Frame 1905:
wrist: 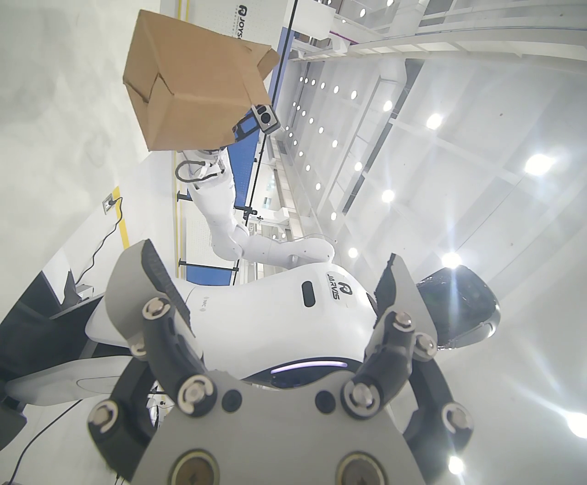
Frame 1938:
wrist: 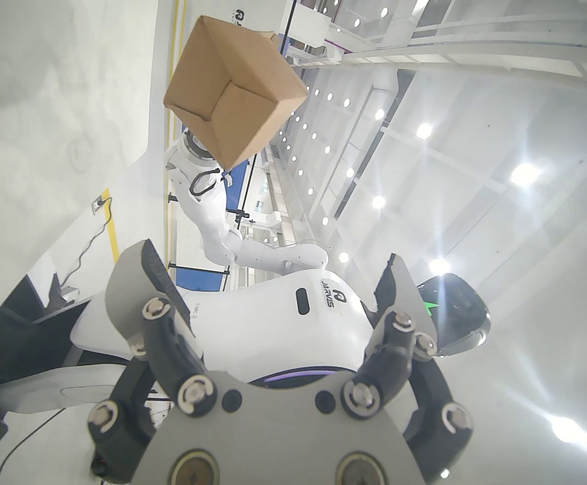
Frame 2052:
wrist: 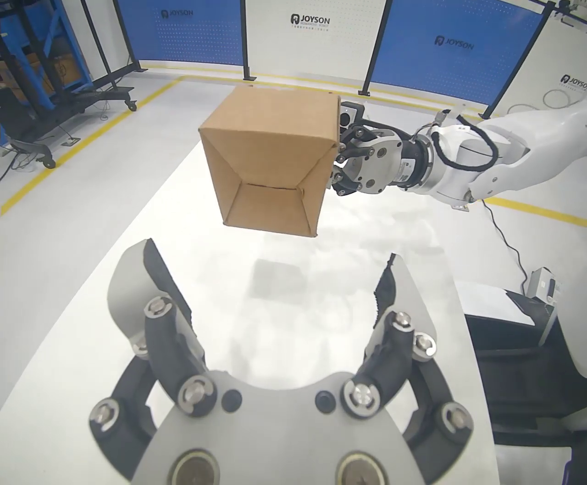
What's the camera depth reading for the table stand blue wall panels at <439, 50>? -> around 2.02 m
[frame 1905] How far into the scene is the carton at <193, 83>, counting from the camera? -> around 0.17 m
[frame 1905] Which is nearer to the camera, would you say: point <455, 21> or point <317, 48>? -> point <455, 21>
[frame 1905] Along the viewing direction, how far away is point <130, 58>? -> around 0.19 m
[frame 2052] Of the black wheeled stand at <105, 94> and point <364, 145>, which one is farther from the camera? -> the black wheeled stand at <105, 94>
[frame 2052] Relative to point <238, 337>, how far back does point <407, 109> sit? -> around 2.03 m
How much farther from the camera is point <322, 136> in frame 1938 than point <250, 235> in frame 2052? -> 6.61 m
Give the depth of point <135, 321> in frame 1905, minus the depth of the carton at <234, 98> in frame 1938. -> -0.10 m
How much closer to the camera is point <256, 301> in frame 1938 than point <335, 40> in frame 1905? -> 4.45 m
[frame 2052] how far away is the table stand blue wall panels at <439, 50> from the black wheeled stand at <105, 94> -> around 3.27 m
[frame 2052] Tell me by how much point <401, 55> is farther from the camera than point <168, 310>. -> around 2.06 m
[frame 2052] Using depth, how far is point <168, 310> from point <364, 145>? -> around 0.25 m
